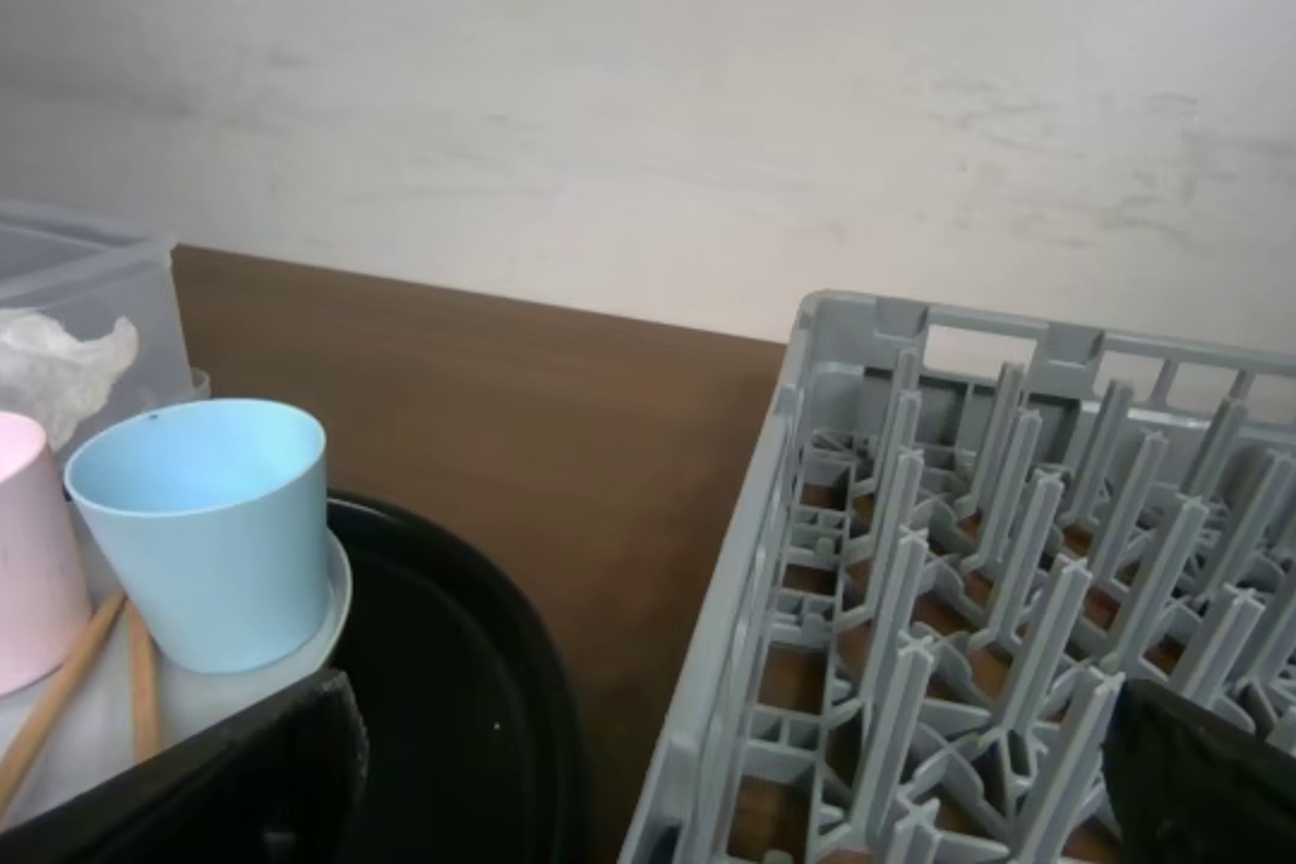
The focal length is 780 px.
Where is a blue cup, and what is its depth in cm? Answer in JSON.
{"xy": [195, 483], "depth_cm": 28.9}
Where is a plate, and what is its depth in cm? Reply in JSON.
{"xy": [90, 752], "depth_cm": 26.4}
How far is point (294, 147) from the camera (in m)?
0.655
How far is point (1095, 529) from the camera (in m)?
0.429
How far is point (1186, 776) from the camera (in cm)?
7.9
